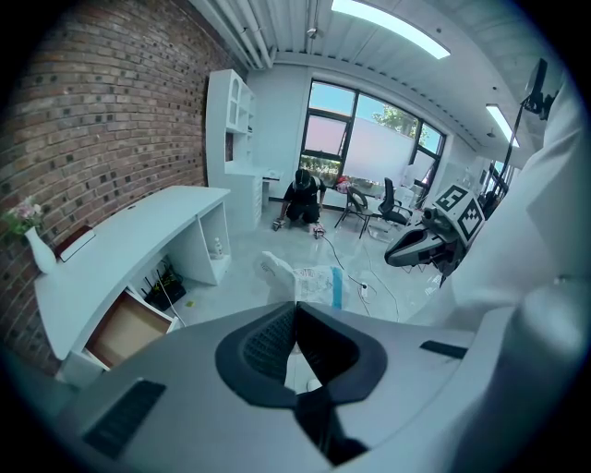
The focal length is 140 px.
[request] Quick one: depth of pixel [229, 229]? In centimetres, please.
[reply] 196.8 cm.
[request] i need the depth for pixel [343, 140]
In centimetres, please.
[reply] 301.3 cm.
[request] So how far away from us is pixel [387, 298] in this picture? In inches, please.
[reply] 50.5 in.
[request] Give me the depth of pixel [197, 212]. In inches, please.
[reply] 28.4 in.
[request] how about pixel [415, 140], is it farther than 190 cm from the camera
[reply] Yes.
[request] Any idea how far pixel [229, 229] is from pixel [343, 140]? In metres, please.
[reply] 3.288 m.
